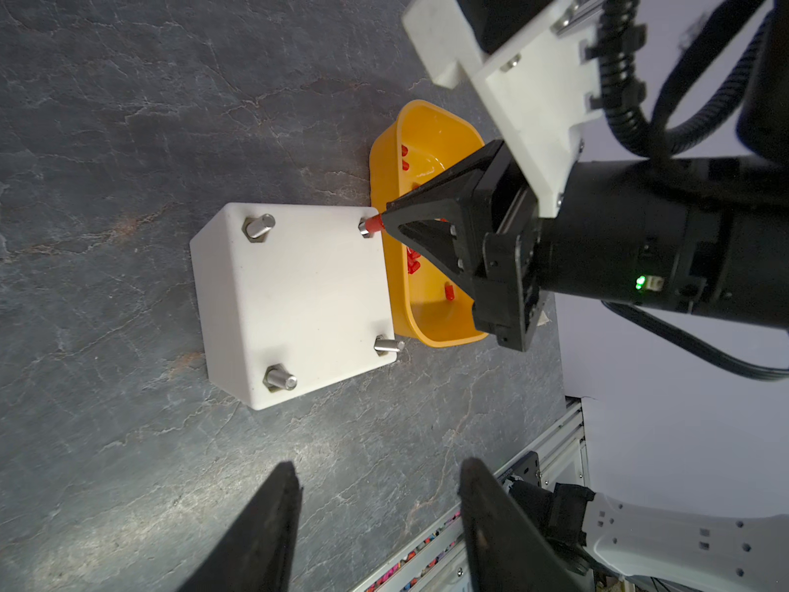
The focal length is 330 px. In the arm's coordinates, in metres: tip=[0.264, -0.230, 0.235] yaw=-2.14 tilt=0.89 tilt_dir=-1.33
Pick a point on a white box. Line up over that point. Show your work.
White box: pixel (292, 292)
Going straight down, the gripper lands at: (195, 391)
Offset right in the picture ~ 0.024 m
Offset up in the picture ~ 0.063 m
Picture right, in the arm's axes = (cos(yaw), sin(yaw)) = (cos(-2.14), sin(-2.14)) = (-0.539, -0.842)
Picture up, in the arm's axes = (-sin(yaw), cos(yaw)) = (0.842, -0.539)
Move = offset right * picture right + offset up * picture up = 0.024 * (-0.539, -0.842) + 0.063 * (0.842, -0.539) = (0.040, -0.054) m
New position = tip + move = (0.264, -0.230) + (0.040, -0.054) = (0.304, -0.284) m
Distance to move = sqrt(0.040**2 + (-0.054)**2) = 0.067 m
Lined up already (within 0.02 m)? 0.067 >= 0.02, so no
